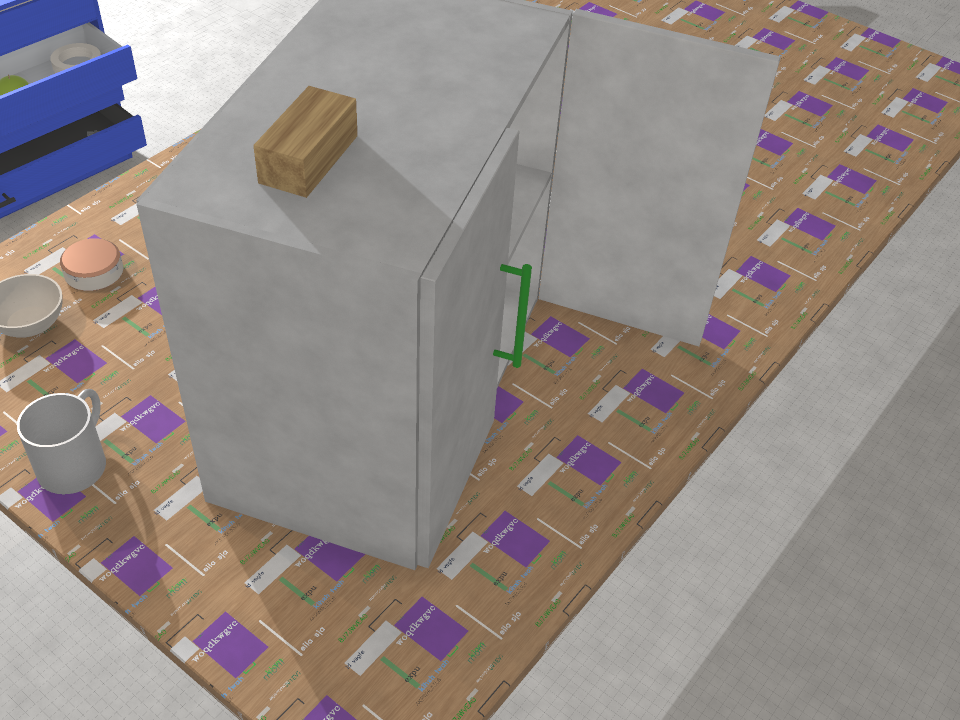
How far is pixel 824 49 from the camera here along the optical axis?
2162 millimetres

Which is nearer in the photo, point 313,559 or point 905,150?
point 313,559

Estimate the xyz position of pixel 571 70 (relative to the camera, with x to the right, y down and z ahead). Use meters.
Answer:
(0.112, -0.356, 1.344)

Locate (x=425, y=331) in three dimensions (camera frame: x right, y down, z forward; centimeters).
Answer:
(-5.1, -2.6, 101.4)

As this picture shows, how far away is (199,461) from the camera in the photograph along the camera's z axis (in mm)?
1296

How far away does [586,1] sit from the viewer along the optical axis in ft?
7.372

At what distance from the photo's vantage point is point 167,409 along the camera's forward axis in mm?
1456

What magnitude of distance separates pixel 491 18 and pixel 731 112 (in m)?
0.306

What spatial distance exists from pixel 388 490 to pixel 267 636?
8.70 inches

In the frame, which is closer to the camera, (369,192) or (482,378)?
(369,192)

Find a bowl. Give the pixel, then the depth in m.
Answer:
(28, 304), 1.566 m

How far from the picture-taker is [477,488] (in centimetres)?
139.1

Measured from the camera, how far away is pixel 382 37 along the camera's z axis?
123.5cm

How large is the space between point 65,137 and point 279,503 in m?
1.748

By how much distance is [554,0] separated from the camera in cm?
224.4

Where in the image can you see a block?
(306, 141)

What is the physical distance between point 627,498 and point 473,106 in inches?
21.27

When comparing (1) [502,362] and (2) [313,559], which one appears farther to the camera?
(1) [502,362]

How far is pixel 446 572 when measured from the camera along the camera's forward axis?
4.280 feet
